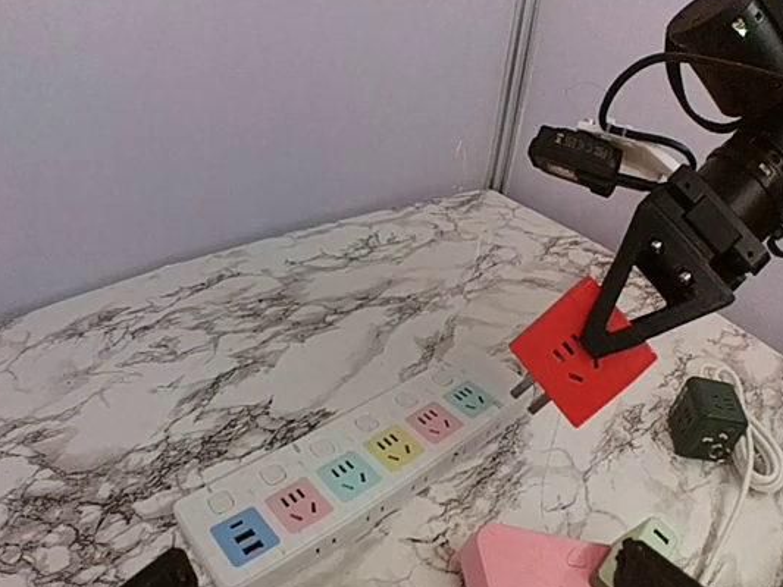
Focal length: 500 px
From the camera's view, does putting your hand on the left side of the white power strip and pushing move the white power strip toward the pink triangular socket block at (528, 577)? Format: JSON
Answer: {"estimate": "yes"}
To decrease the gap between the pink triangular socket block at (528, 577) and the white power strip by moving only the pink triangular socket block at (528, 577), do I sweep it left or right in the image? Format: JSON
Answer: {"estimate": "left"}
